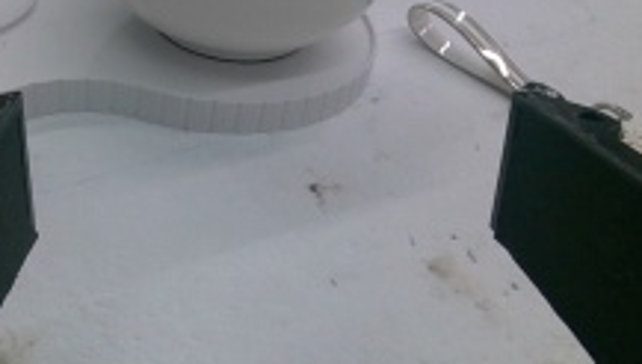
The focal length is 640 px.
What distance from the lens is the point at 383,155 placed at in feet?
0.897

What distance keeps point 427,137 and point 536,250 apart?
0.191 m

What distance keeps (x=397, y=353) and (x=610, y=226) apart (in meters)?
0.122

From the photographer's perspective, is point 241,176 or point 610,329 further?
point 241,176

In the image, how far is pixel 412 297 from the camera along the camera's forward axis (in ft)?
0.715

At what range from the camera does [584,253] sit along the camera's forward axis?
0.092 metres

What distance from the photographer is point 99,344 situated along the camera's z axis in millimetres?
174

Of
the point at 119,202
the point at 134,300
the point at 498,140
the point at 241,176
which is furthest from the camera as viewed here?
the point at 498,140

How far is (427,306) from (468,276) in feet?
0.078

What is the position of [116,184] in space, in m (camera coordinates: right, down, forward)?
(-0.073, 0.001, 0.222)

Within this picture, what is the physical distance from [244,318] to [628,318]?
0.414ft

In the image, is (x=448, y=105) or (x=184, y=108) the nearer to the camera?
(x=184, y=108)

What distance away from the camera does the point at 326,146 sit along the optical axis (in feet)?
0.882

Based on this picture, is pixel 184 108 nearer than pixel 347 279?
No

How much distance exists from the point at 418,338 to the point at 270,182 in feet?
0.251

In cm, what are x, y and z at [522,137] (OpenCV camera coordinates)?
(3.0, -0.7, 10.4)

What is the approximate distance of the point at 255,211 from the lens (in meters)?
0.230

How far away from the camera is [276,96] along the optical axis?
0.265m

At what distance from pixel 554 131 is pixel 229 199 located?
149 millimetres

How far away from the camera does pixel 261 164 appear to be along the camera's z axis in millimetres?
250

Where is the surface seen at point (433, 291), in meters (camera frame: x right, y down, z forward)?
(0.035, 0.035, 0.223)

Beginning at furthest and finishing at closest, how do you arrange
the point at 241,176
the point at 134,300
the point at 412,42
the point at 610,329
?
1. the point at 412,42
2. the point at 241,176
3. the point at 134,300
4. the point at 610,329

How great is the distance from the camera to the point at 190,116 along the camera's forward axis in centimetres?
25.2
